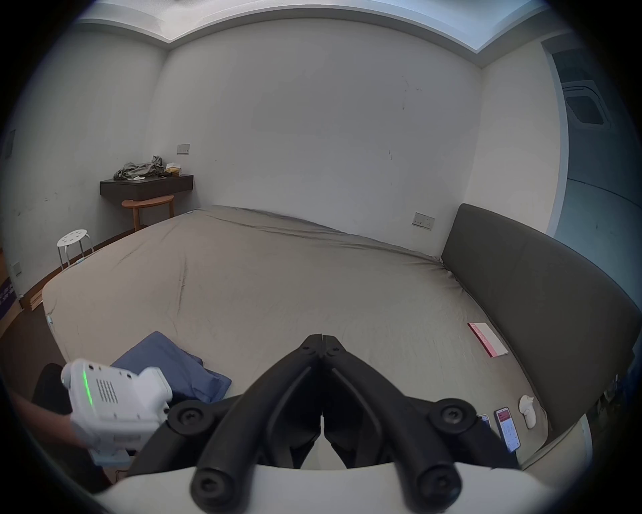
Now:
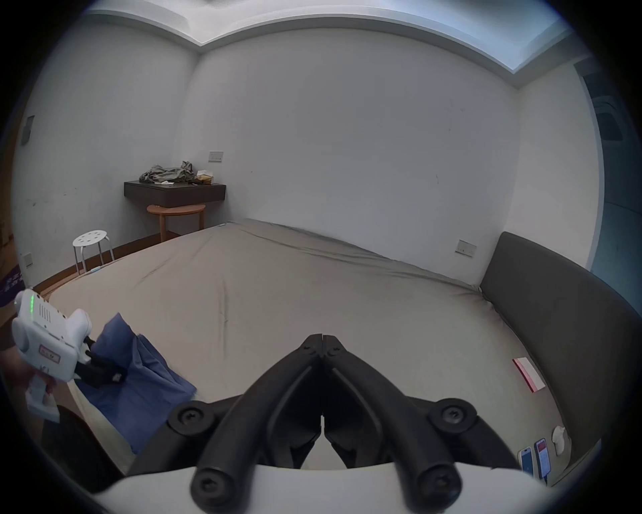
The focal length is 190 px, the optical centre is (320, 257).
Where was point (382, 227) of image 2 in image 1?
[338, 203]
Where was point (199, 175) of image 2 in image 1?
[168, 167]
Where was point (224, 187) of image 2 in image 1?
[191, 177]
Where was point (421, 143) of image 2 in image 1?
[373, 122]
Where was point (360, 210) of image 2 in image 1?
[316, 189]
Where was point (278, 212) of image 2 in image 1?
[241, 196]
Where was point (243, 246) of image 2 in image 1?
[206, 228]
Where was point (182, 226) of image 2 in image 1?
[154, 216]
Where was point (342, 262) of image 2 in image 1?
[296, 237]
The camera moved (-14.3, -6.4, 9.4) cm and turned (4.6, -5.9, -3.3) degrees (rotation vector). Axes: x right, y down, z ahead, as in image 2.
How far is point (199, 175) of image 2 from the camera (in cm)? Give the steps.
In image 1: (168, 167)
Lens distortion: too large to triangulate
Depth ~ 128.1 cm
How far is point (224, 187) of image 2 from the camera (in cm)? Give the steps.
In image 1: (191, 177)
Lens distortion: too large to triangulate
Depth ~ 145.3 cm
